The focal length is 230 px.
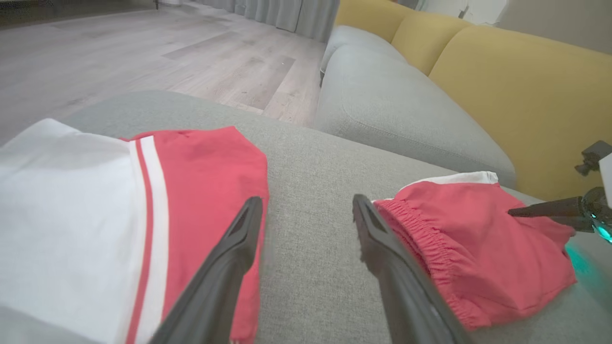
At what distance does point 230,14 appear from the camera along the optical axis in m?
3.021

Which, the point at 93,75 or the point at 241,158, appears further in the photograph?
the point at 93,75

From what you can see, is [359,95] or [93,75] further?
[93,75]

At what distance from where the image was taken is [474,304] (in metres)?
0.170

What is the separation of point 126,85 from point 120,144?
118.4 cm

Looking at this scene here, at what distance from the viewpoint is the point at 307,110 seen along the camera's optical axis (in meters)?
1.372

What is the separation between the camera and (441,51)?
1.383 m

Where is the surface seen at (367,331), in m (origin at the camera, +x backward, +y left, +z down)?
(-0.166, -0.044, 0.108)

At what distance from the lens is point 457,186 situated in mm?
277

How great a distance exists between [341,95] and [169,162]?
24.08 inches

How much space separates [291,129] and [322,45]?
3235mm

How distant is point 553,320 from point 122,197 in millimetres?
384

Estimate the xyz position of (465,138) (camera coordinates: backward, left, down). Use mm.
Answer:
(-639, -445, -122)

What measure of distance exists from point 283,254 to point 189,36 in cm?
226.2

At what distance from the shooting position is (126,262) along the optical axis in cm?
12.0

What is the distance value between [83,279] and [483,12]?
7.614 ft

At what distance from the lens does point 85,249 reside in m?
0.117

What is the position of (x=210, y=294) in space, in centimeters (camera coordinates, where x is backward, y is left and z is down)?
(-6.2, 2.5, 3.0)

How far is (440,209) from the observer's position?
0.221 metres

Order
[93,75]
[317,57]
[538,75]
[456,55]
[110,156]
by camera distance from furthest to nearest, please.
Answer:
[317,57] → [456,55] → [93,75] → [538,75] → [110,156]

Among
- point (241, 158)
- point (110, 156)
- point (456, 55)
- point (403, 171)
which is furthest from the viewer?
point (456, 55)

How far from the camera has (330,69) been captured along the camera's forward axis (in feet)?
3.646
